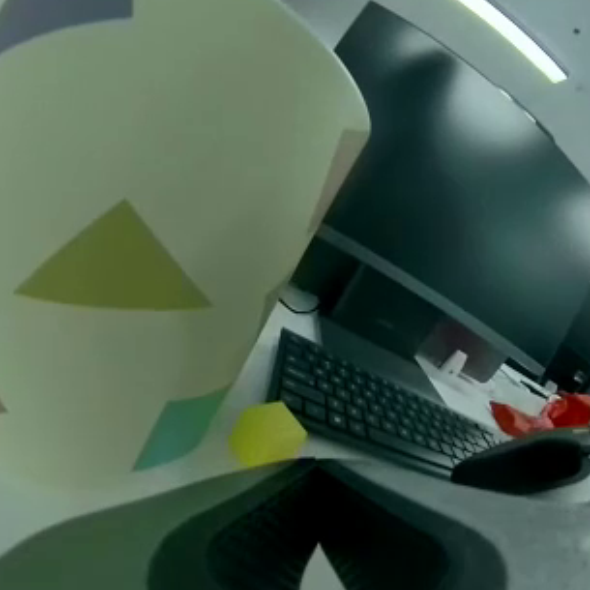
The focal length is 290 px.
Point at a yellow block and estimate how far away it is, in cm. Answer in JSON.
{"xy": [264, 436], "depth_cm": 14.9}
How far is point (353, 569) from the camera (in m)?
0.077
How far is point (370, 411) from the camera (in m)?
0.258
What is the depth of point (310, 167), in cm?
8.6
